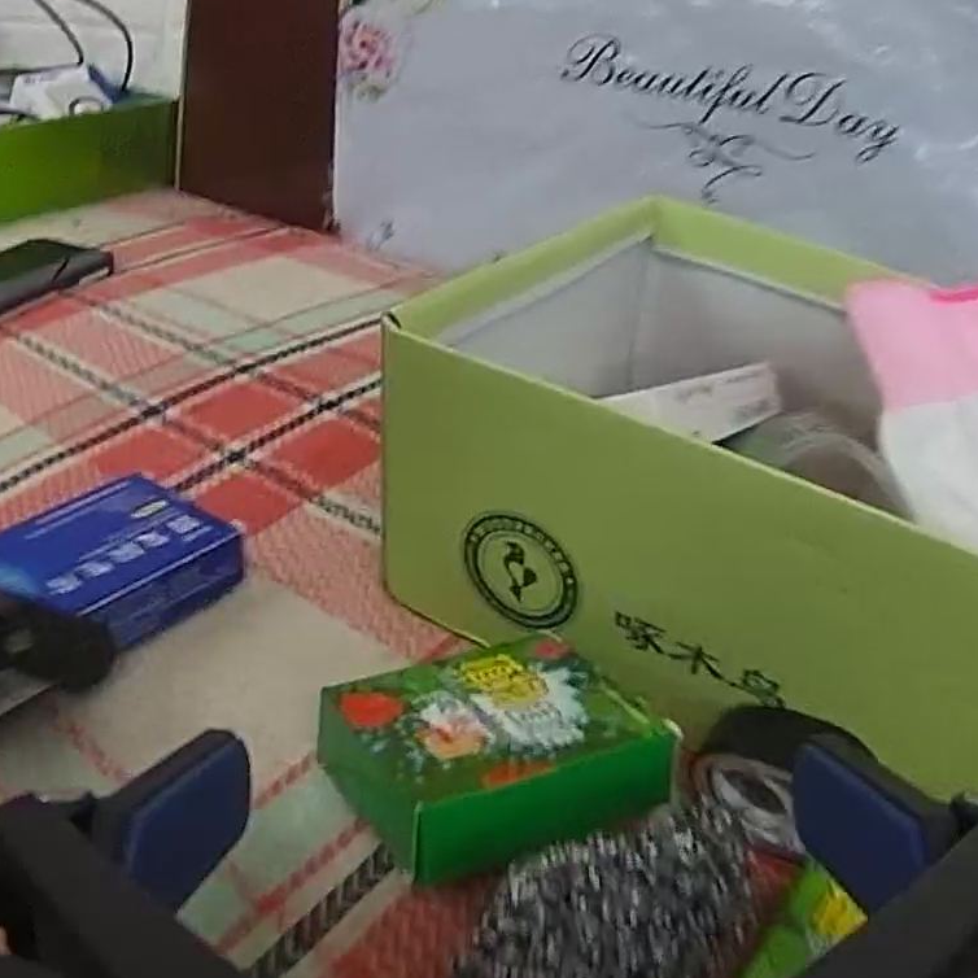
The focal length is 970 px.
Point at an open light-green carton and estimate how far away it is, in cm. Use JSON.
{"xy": [775, 603], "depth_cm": 20.7}
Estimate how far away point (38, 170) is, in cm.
57.2
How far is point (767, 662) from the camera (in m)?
0.216
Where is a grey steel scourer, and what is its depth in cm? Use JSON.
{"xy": [620, 913], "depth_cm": 16.0}
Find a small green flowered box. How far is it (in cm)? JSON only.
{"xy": [490, 745], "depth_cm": 19.7}
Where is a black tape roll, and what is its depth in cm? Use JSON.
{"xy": [756, 772], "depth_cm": 20.8}
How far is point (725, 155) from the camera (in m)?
0.433
